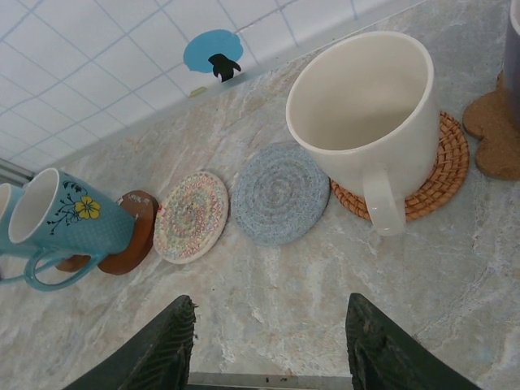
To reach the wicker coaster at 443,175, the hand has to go right.
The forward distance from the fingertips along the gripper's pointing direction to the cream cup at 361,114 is 0.166 meters.
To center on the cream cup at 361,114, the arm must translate right.
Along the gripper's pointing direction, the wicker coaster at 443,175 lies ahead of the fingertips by 0.146 meters.
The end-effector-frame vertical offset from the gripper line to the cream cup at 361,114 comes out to 0.025 meters up.
